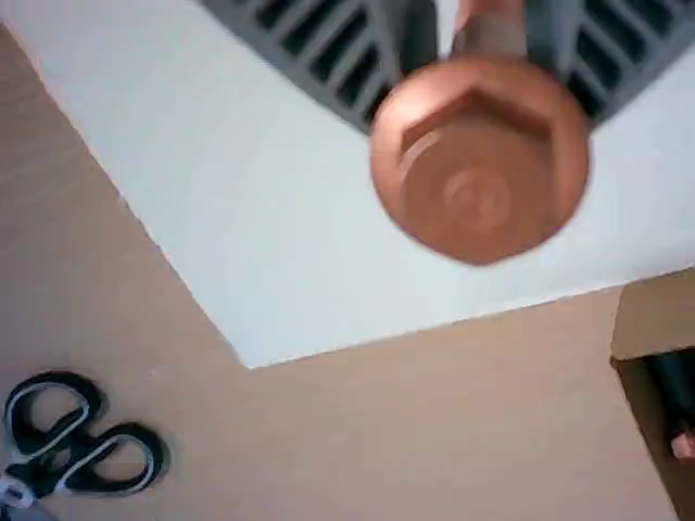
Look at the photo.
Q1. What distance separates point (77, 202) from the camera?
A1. Point (77, 202) sits about 25 cm away.

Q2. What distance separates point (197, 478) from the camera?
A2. Point (197, 478) sits about 27 cm away.

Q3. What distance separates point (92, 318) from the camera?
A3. Point (92, 318) sits about 26 cm away.

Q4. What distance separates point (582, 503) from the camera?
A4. Point (582, 503) sits about 27 cm away.

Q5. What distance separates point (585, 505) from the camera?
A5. Point (585, 505) sits about 27 cm away.

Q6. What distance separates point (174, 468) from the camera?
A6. Point (174, 468) sits about 27 cm away.

